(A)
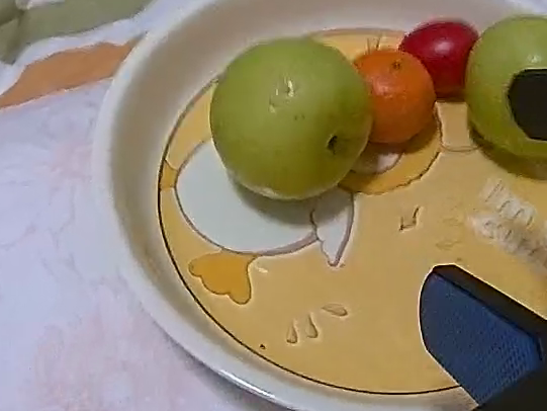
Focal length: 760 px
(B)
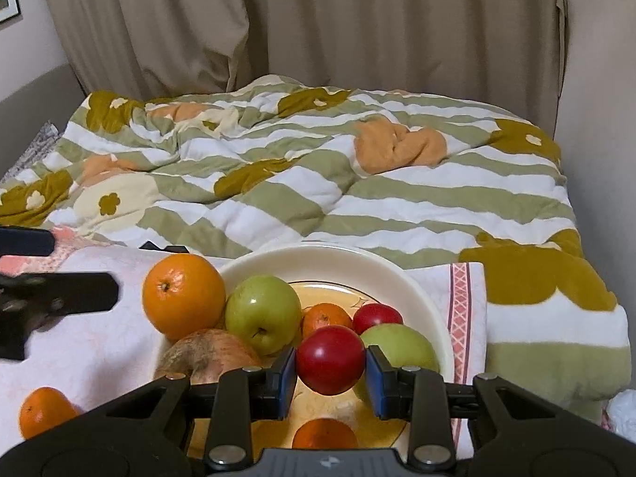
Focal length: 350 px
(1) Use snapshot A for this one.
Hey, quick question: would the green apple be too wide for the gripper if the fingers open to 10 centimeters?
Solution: No.
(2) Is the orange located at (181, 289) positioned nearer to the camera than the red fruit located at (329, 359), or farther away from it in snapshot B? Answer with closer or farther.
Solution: Farther.
